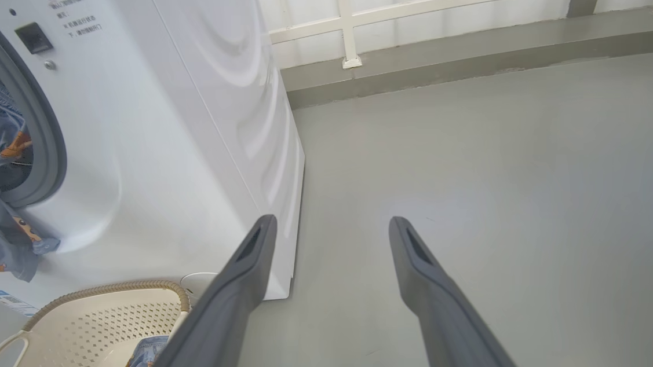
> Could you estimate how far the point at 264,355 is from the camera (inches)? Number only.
15.9
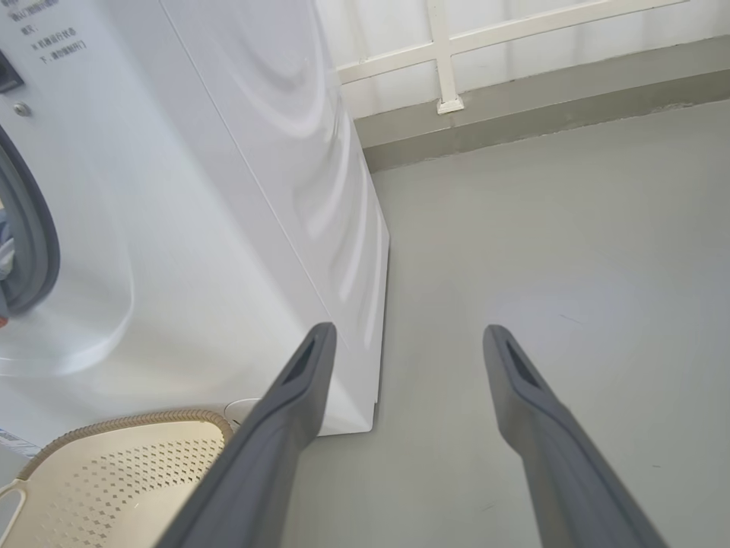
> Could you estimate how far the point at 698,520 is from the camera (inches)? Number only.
10.4
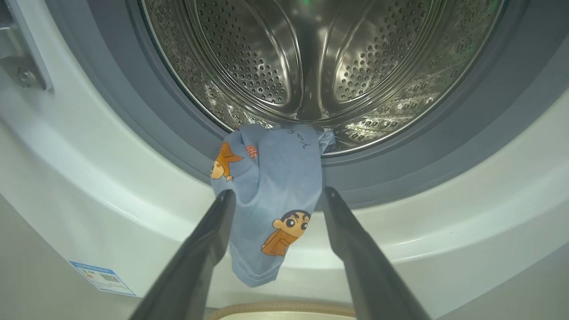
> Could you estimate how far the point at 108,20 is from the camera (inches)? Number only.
5.4
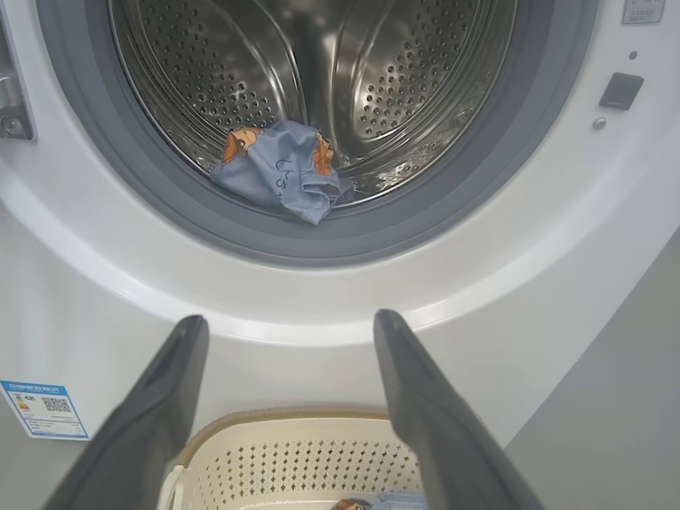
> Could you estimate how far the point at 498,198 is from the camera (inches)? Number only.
13.0
